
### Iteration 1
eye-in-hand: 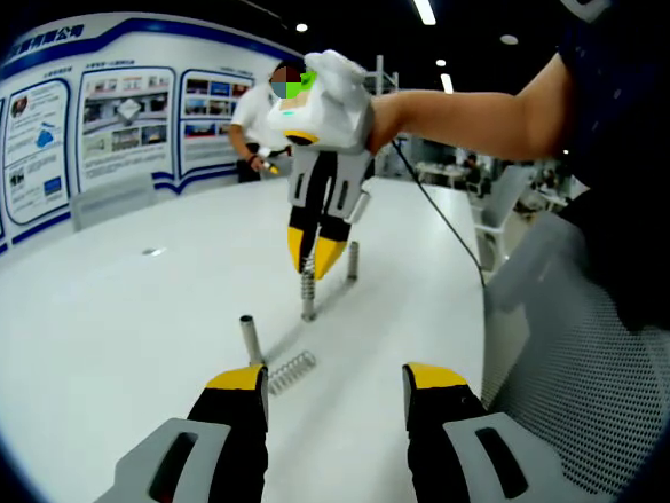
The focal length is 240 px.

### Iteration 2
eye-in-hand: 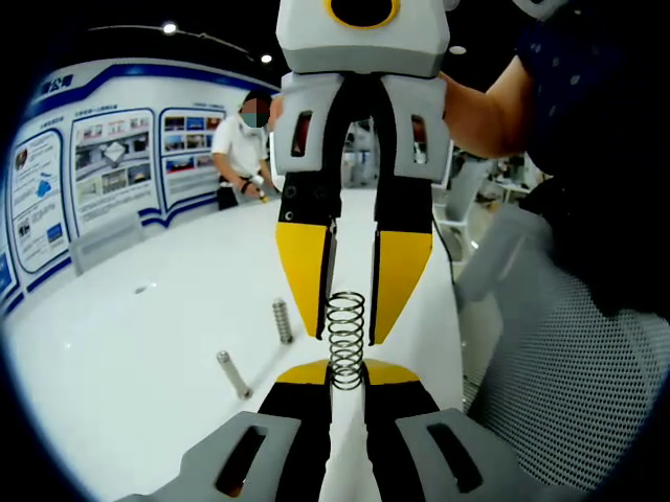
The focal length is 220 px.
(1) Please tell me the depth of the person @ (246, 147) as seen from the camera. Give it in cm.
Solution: 131.6 centimetres
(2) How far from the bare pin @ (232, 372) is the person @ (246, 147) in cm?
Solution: 155.7 centimetres
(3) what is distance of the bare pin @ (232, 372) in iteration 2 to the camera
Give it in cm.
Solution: 15.1 centimetres
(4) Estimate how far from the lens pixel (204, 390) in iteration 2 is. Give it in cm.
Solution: 16.5 centimetres
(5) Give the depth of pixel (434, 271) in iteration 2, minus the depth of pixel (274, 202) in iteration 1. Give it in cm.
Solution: -42.5 centimetres
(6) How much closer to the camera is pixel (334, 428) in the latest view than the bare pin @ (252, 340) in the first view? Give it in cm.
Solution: 3.6 centimetres
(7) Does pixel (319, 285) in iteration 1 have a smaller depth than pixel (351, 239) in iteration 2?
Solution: yes
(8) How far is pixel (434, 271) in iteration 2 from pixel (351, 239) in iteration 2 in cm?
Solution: 24.7 centimetres
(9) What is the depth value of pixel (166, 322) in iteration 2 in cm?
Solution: 25.6 centimetres
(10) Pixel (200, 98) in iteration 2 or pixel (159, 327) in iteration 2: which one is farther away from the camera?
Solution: pixel (200, 98) in iteration 2
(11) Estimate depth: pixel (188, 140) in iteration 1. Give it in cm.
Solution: 179.8 centimetres
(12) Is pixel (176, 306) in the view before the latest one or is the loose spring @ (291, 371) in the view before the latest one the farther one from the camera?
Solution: pixel (176, 306) in the view before the latest one
